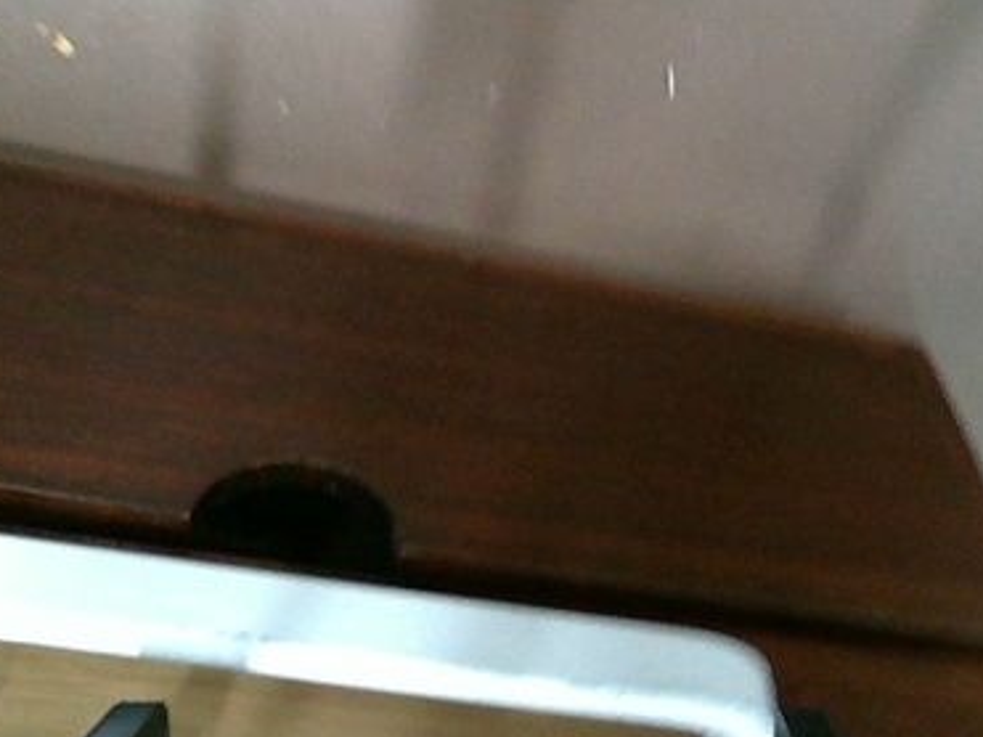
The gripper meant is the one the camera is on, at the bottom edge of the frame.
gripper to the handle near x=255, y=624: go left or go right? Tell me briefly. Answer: Looks like left.
